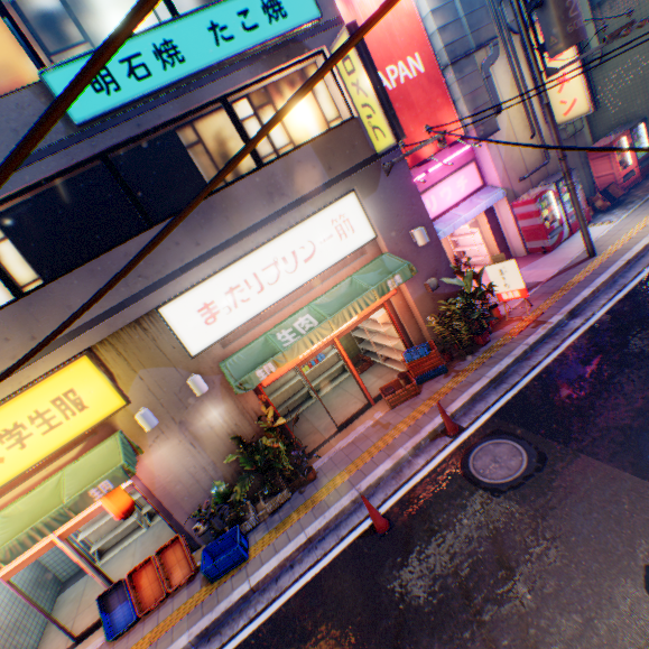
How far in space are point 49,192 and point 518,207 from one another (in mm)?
13776

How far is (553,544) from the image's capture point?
520 centimetres

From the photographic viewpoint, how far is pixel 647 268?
9.65 metres

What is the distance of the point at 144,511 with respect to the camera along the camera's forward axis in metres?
10.6

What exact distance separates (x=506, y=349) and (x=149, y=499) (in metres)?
9.42

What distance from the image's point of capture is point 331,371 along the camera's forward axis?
1240cm

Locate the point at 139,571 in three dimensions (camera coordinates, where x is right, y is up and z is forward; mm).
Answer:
(-4251, -5665, 8139)

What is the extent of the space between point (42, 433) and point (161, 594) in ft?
14.4

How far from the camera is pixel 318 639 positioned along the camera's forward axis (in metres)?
5.67

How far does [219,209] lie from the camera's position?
25.6 ft

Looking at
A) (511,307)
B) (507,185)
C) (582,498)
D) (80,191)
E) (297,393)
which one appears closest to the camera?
(582,498)

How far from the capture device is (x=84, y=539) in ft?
34.4

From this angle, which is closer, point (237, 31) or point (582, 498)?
point (582, 498)

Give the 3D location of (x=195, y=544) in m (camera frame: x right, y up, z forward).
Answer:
(-3.14, -5.34, 8.63)

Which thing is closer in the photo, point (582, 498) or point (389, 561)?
point (582, 498)

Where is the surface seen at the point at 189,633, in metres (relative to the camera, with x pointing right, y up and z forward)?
(-2.55, -5.85, 6.70)

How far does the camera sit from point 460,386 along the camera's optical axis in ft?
29.5

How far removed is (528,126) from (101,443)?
16.3 m

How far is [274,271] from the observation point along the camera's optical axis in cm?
849

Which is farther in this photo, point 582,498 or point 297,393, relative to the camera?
point 297,393

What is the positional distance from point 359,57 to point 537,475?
896 centimetres

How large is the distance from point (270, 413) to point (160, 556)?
4068mm

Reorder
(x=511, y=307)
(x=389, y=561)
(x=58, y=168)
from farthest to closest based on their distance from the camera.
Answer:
(x=511, y=307), (x=58, y=168), (x=389, y=561)
